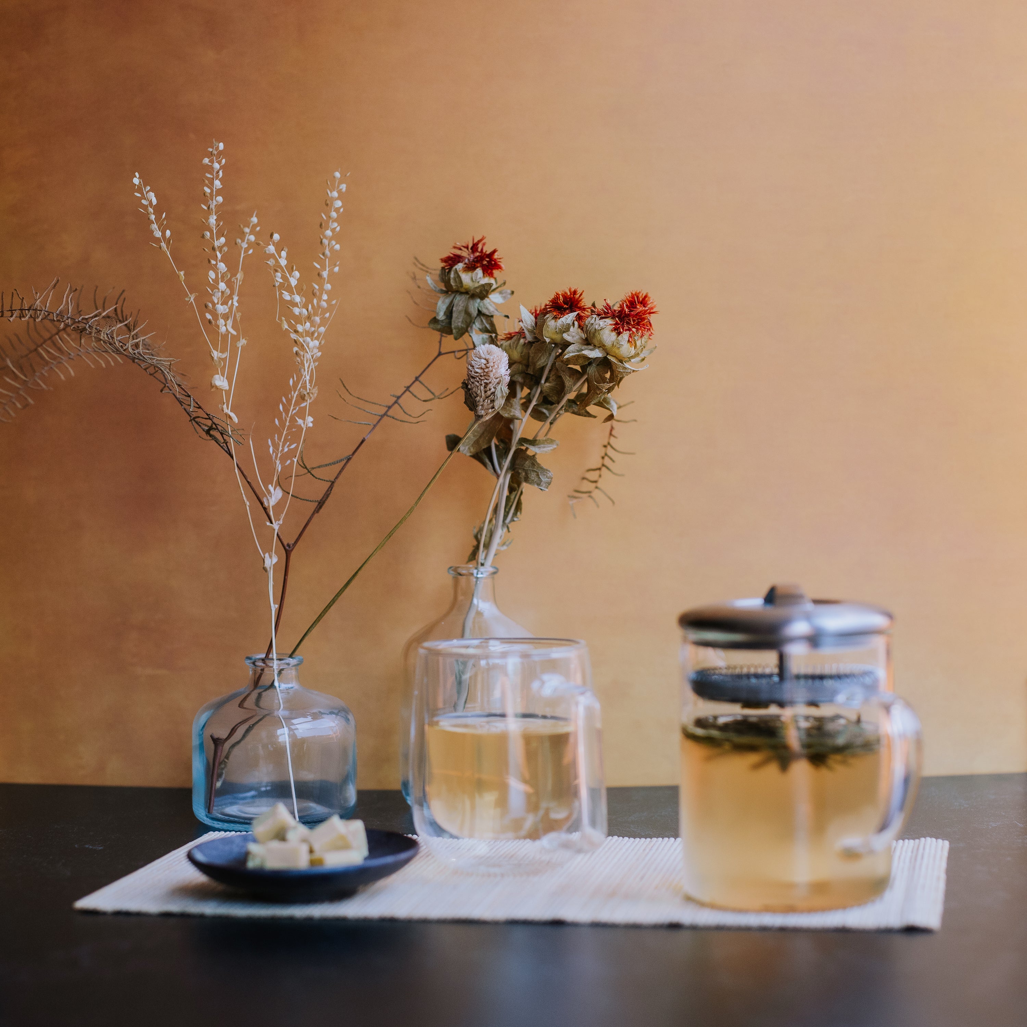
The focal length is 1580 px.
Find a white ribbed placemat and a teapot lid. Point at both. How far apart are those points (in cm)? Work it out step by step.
White ribbed placemat: at (549, 894), depth ≈ 73.7 cm
Teapot lid: at (783, 621), depth ≈ 68.4 cm
Difference across the image ≈ 16.4 cm
Depth difference = 73.7 − 68.4 = 5.3 cm
Distance = √(difference across the image² + depth difference²) = √(16.4² + 5.3²) = 17.2 cm
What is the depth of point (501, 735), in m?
0.732
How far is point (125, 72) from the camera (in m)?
1.077
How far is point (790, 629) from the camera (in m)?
0.683
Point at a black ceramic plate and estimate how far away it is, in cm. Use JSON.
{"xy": [302, 880], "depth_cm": 71.2}
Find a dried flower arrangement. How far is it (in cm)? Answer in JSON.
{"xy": [533, 377], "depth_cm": 97.5}
